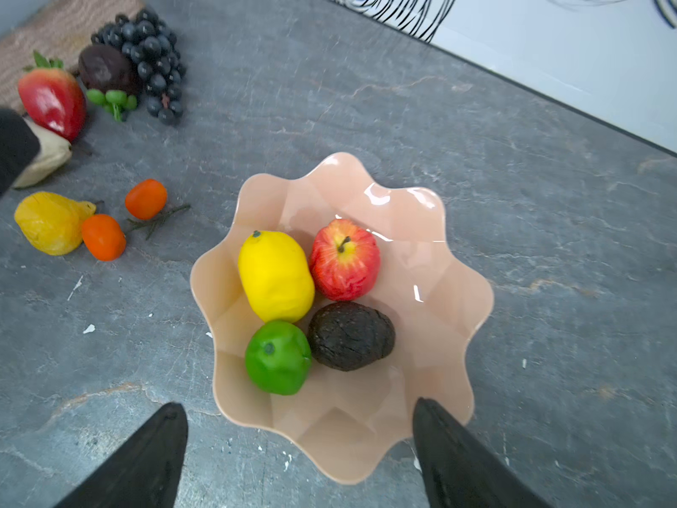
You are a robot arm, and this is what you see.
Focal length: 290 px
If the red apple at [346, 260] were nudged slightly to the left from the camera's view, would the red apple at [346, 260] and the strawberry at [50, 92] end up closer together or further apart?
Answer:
closer together
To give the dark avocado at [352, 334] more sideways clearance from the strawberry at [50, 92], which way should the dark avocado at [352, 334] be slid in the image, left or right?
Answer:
right
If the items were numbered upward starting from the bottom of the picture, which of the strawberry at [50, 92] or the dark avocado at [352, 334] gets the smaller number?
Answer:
the dark avocado
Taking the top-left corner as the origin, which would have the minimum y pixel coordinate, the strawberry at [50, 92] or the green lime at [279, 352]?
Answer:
the strawberry
